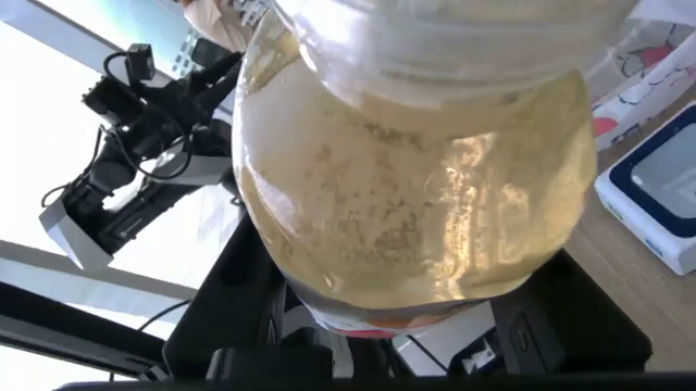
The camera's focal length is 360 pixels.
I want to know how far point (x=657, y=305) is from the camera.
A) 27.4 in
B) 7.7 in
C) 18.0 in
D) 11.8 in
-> D
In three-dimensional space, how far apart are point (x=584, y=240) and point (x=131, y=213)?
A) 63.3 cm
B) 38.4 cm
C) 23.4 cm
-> A
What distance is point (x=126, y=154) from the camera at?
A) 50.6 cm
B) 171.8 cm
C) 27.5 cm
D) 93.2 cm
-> A
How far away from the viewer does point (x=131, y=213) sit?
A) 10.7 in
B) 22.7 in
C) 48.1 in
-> B
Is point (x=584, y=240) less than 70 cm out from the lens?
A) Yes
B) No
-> A
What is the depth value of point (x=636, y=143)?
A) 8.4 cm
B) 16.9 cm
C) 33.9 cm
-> C
